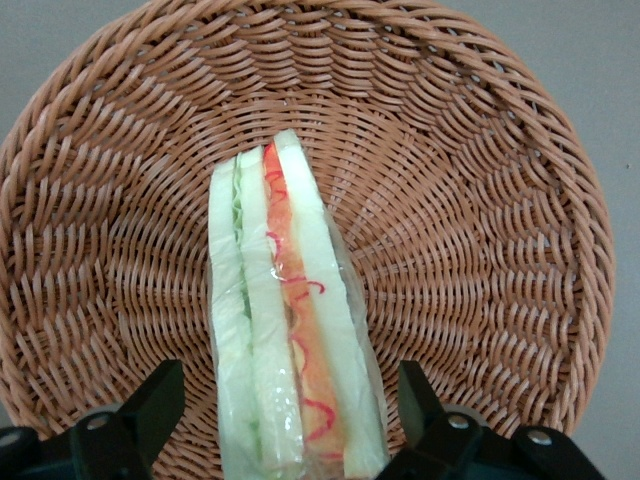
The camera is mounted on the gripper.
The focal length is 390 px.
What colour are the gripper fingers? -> The gripper fingers are black.
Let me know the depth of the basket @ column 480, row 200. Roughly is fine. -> 21 cm
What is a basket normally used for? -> A basket is normally used for holding or carrying things.
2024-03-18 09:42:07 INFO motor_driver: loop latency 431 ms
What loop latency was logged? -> 431 ms
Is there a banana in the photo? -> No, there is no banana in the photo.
